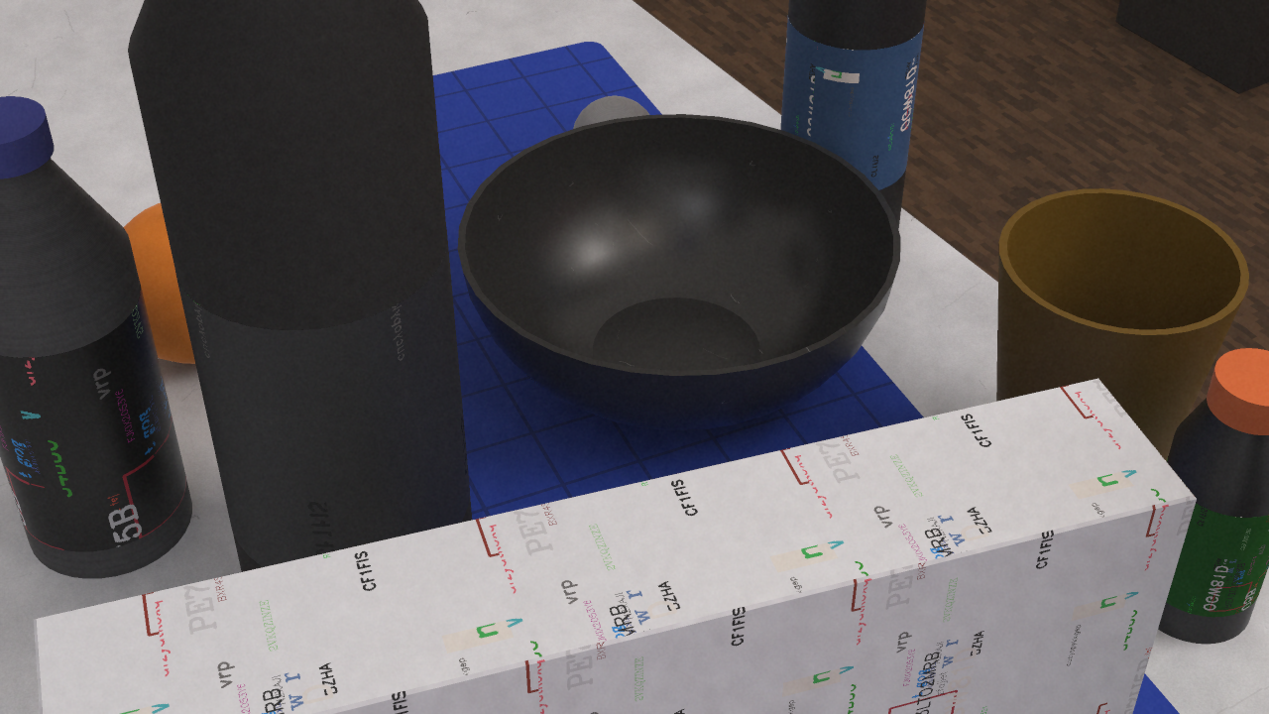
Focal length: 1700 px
**Is the bowl located at x=678, y=267 set back farther from the camera than the bottle located at x=1225, y=503?**
yes

**For this image, determine the depth of the surface at x=66, y=463. (Unit: m) Tell me briefly.**
0.611 meters or so.

**Is the separation between the cup located at x=1121, y=286 and the camera under 0.93 meters?**
yes

**How far back from the lens is the surface at x=12, y=50? (Unit: m) Tell me briefly.**
Roughly 0.957 meters.

**Can you tell me which is farther away, the surface at x=1153, y=442 or the surface at x=611, y=608? Tell me briefly.**
The surface at x=1153, y=442 is the more distant one.

**Need depth of the surface at x=815, y=135 from the camera. (Unit: m) Tell me briefly.**
Estimated at 0.762 meters.

**I'd like to know the distance between the cup located at x=1121, y=286 and the bottle located at x=1225, y=503. (Unit: m) Tell me briefly.**
I get 0.123 meters.

